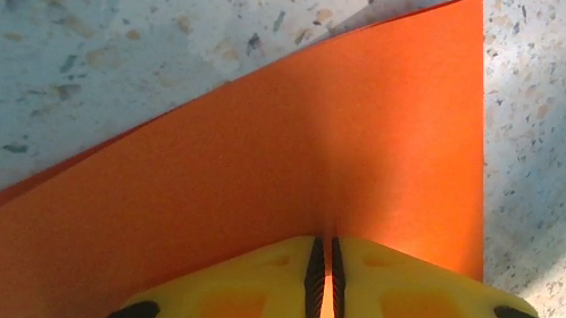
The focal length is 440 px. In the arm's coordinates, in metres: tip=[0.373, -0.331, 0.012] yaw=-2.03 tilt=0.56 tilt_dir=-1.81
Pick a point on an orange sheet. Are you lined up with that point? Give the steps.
Orange sheet: at (354, 136)
Spot straight below the gripper: (325, 256)
Gap right in the picture ≈ 0.006 m
Gap up in the picture ≈ 0.026 m
Picture right, in the arm's axes = (cos(yaw), sin(yaw)) = (cos(-2.03), sin(-2.03)) = (-0.443, -0.896)
Picture up, in the arm's axes = (-sin(yaw), cos(yaw)) = (0.896, -0.443)
Move = gap right * picture right + gap up * picture up = 0.006 * (-0.443, -0.896) + 0.026 * (0.896, -0.443) = (0.021, -0.017) m
Target = tip + move = (0.373, -0.331) + (0.021, -0.017) = (0.394, -0.348) m
Distance to move = sqrt(0.021^2 + (-0.017)^2) = 0.027 m
Lined up (within 0.02 m)? 0.027 >= 0.02, so no
